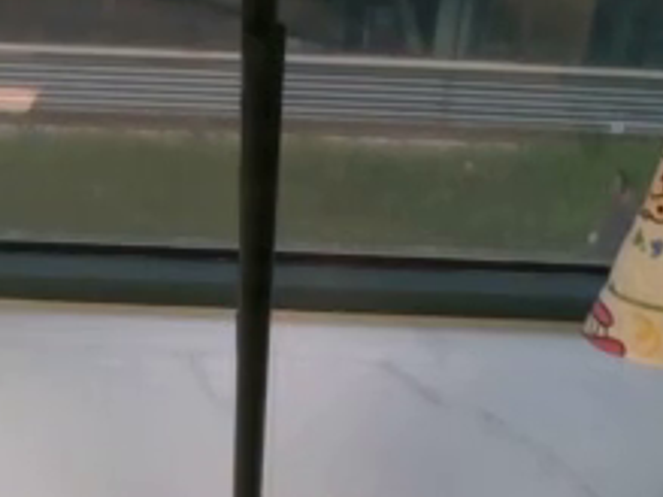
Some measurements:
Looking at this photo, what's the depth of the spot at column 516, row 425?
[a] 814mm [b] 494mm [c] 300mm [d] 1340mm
d
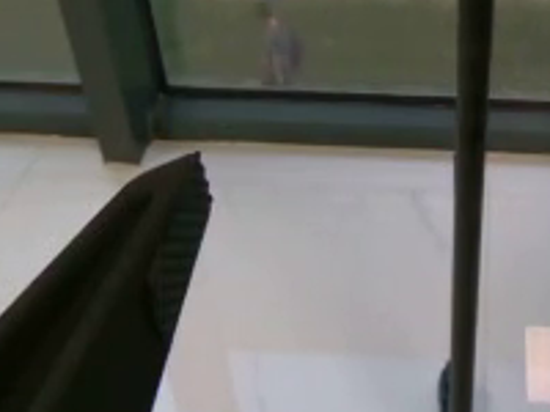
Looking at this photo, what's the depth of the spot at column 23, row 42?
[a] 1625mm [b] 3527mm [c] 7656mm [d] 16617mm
a
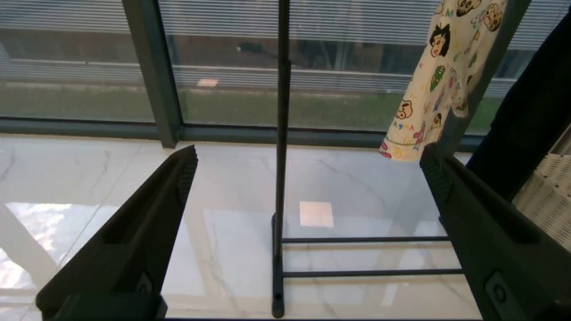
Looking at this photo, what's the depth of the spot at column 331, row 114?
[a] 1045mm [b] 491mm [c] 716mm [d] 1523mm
d
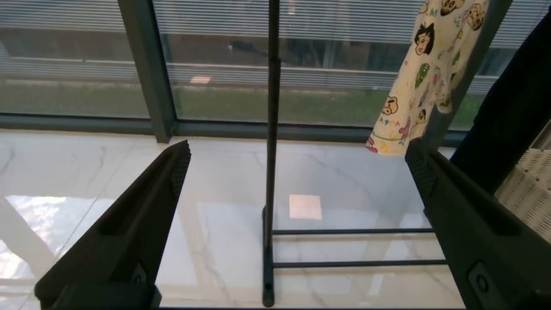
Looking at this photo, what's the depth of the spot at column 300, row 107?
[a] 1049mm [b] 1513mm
b
